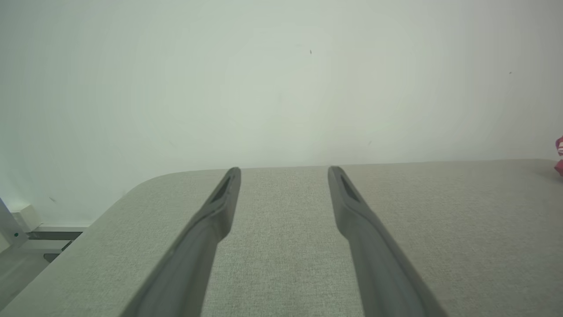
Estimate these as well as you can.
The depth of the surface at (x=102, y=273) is 0.252 m.
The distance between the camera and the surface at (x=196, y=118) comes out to 0.597 m.
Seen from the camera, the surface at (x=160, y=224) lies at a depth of 0.324 m.
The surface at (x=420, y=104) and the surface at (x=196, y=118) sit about 0.633 m from each other.
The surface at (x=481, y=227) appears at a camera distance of 0.276 m.
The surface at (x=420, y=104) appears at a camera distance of 0.591 m.
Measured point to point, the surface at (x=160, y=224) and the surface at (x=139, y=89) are 0.432 m apart.
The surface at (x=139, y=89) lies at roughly 0.564 m from the camera.
